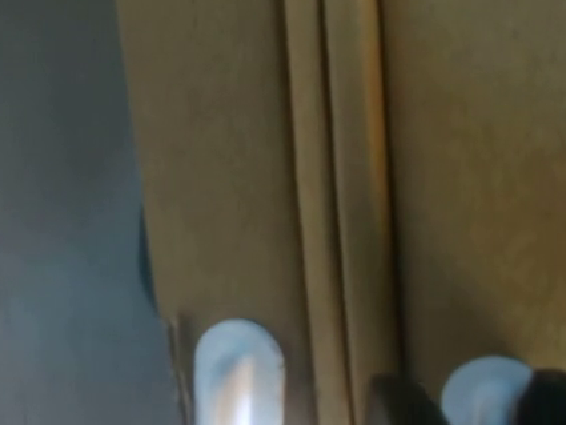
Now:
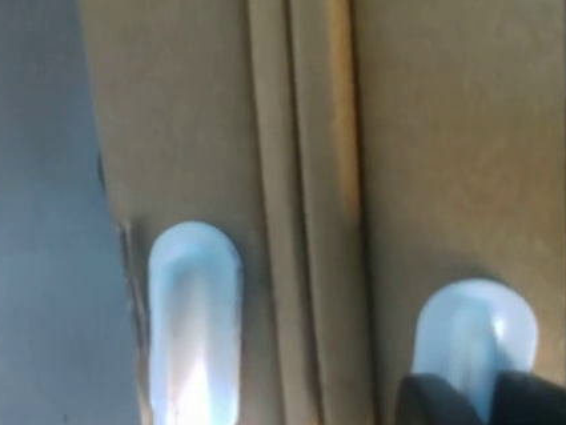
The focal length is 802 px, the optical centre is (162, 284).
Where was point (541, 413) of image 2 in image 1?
on the gripper
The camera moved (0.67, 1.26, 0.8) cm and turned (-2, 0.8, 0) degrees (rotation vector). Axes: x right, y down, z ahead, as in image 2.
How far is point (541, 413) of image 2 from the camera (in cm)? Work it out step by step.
Same point in image 1: it moves with the camera, so can't triangulate
Depth by eye ~ 9.9 cm
